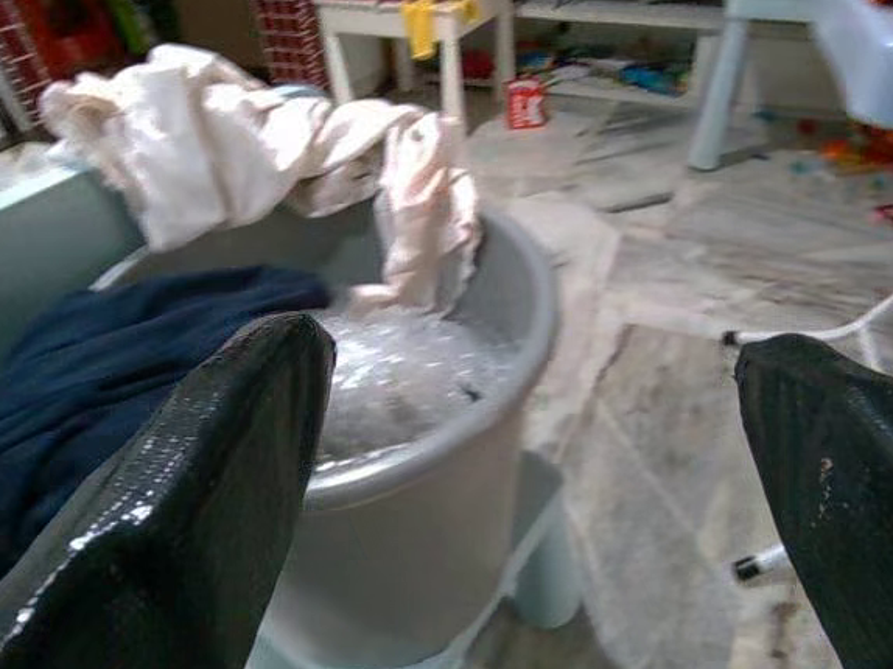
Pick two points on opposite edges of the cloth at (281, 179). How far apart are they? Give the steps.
Real span: about 31.4 cm
Edges: (42, 116), (479, 231)
Span in pixels = sqrt((479 - 42)^2 + (231 - 116)^2) = 452 px
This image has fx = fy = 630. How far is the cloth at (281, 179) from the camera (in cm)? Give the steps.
Distance from the camera = focal length * real span / span in pixels = 630 * 31.4 / 452 = 43.8 cm
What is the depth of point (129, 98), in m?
0.439
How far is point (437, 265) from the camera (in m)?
0.496
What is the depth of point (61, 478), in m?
0.286
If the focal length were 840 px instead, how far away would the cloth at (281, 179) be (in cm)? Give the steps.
Distance from the camera = focal length * real span / span in pixels = 840 * 31.4 / 452 = 58.4 cm
